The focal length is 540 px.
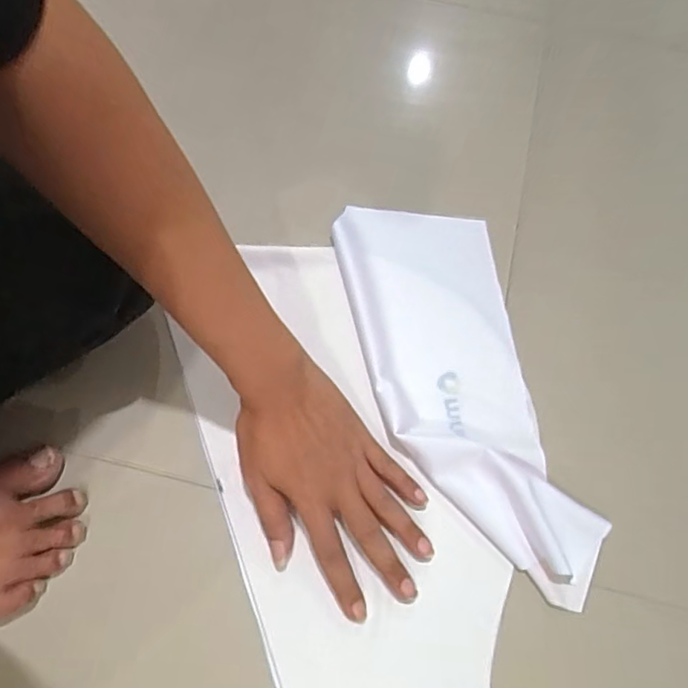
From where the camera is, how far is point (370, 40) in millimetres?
719

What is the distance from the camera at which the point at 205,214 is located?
12.58 inches

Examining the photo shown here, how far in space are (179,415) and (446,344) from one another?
0.24m

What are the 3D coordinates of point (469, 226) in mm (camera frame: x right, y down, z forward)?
(120, -112, 522)

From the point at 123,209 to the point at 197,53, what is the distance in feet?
2.15

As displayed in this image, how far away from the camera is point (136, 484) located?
0.44m

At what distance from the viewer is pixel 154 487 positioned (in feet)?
1.45

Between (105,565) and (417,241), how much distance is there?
0.38 meters

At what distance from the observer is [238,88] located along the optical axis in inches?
33.46

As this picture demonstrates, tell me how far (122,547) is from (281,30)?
0.67 m

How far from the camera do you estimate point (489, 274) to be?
19.92 inches

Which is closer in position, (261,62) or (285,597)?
(285,597)

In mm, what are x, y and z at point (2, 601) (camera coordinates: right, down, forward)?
(-244, 184, 388)

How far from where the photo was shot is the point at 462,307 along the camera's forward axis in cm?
49.9

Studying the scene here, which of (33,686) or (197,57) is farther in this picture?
(197,57)

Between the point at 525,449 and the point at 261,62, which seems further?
the point at 261,62

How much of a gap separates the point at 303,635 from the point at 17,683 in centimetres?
20.7

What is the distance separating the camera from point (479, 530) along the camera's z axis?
42.7cm

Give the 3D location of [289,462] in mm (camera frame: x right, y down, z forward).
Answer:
(-40, 88, 403)

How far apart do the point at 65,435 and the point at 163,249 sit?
0.724 feet

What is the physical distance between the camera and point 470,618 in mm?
405
